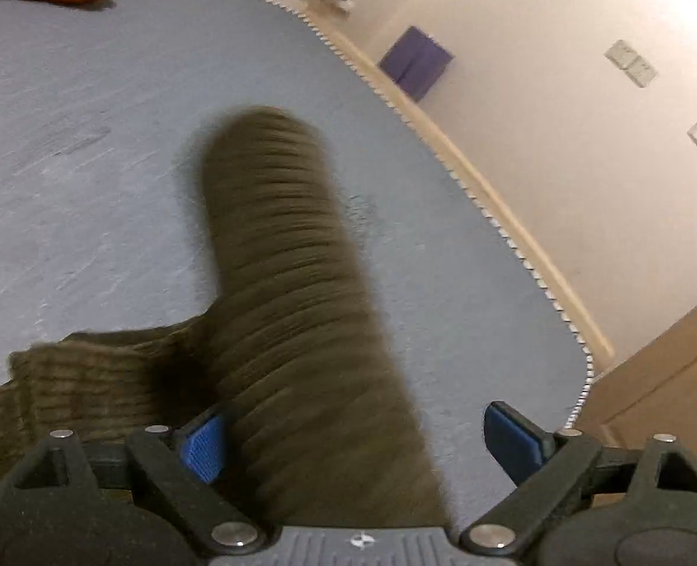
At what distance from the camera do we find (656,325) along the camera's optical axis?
1.17 meters

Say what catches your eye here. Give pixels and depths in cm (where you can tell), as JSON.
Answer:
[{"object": "olive corduroy pants", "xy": [284, 285]}, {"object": "grey bed", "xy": [54, 188], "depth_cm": 32.0}]

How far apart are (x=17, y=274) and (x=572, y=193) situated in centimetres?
146.7

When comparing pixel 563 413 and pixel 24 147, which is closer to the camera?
pixel 24 147

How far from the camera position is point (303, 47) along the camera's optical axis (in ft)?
3.71

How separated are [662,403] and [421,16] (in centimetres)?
168.9

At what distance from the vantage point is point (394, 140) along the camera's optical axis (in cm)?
101.3

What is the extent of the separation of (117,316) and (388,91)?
3.748ft

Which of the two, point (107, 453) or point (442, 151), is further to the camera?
point (442, 151)

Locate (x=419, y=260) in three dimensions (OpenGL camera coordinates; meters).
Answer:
(0.107, 0.035, -0.659)

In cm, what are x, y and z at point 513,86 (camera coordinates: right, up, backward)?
(57.7, 70.6, -136.7)

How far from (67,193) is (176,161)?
0.491ft

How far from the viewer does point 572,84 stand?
49.04 inches

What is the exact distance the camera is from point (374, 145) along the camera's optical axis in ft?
2.93

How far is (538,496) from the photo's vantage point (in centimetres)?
6.6

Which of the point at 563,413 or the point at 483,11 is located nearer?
the point at 563,413

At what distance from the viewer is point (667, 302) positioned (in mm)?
1143

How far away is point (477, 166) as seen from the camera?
1490 millimetres
